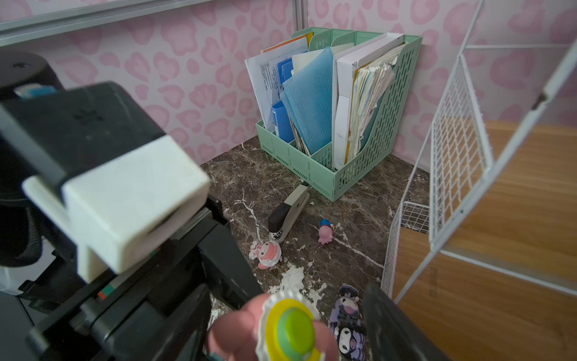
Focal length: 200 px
The distance from the camera to point (370,82) exceeds that to point (519,142) by 269 millimeters.
Between point (363,143) and the pink toy at (268,251), the one that comes first in depth is the pink toy at (268,251).
Measured point to point, the stapler at (289,212) and point (418,50) are 423 millimeters apart.
The depth of the stapler at (289,212) is 447 millimeters.
The distance from the pink toy at (268,251) to point (519,142) is 365 millimeters.
In this photo, of point (489,13) and point (197,259), the more distant one is point (489,13).
The real-world distance between point (370,82) and point (489,13) is approximately 233 millimeters.
The distance of point (363,143) from point (96,68) is about 639 millimeters.
